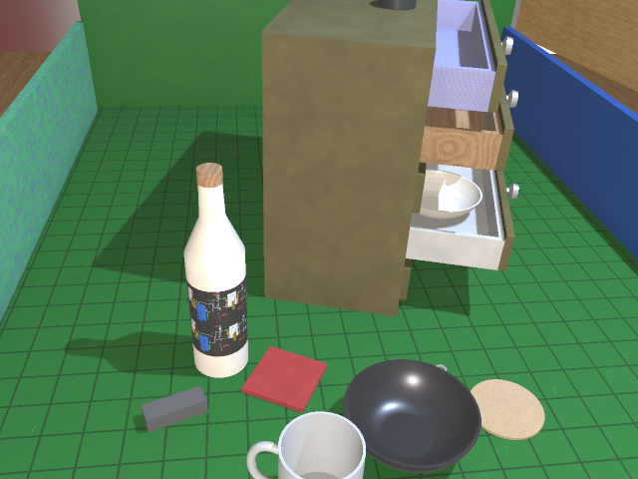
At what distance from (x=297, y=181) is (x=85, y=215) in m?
0.524

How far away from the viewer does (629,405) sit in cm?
82.6

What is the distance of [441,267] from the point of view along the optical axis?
1.074m

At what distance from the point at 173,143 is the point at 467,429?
3.266 feet

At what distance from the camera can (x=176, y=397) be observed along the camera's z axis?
30.59 inches

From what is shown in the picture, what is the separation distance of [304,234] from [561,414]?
43.0cm

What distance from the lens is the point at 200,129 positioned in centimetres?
152.6

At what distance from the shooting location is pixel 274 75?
780 mm

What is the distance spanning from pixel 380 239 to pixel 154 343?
0.363 meters

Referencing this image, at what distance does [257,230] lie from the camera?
3.778ft

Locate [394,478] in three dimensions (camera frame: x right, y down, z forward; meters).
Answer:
(0.089, 0.281, 0.717)

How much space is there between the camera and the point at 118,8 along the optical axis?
4.900 feet

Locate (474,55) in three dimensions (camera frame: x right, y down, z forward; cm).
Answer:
(24.9, -29.5, 97.9)

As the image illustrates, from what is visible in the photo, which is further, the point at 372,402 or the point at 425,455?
the point at 372,402

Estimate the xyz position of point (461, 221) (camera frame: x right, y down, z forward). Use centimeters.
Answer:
(23.7, -3.1, 101.8)

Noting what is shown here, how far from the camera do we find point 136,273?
1023 mm

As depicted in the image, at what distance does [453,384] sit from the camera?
0.785 meters

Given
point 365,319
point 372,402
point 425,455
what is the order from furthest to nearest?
point 365,319
point 372,402
point 425,455

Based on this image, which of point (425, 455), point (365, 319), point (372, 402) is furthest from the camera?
point (365, 319)

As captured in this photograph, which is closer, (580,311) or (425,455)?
(425,455)

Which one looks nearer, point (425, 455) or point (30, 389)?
point (425, 455)

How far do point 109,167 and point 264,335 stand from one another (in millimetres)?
646

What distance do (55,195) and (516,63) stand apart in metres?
1.155
